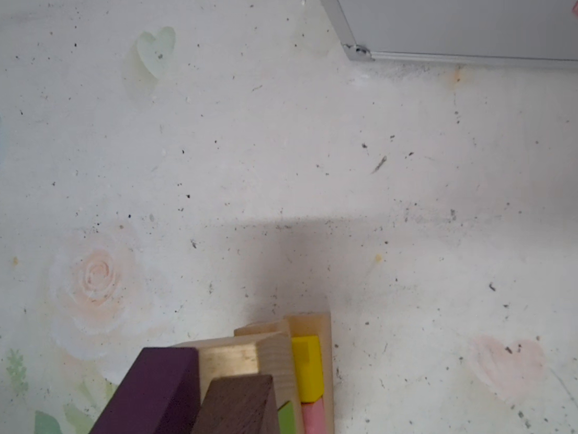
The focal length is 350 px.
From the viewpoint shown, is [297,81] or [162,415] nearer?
[162,415]

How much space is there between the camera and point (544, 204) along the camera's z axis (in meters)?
0.160

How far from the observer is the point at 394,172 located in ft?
0.646

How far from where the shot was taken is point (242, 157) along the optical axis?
9.54 inches

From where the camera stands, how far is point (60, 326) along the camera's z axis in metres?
0.299

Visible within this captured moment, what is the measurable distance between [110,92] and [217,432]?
0.252 meters

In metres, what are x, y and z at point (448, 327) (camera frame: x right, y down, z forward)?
(0.086, 0.056, 0.174)

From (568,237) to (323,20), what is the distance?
0.181m

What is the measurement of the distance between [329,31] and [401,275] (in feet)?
0.472

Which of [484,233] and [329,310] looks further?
[329,310]

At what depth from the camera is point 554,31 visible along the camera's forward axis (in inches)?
5.53

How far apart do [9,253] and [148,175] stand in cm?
14.9

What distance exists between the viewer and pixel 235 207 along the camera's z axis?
24.1 cm

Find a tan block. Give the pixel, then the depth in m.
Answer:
(240, 357), 0.145 m

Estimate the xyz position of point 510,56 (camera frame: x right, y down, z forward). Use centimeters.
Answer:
(10.9, -7.3, 16.5)

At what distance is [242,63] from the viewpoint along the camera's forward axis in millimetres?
250

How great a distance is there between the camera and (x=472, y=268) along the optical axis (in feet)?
0.564

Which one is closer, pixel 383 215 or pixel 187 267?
pixel 383 215
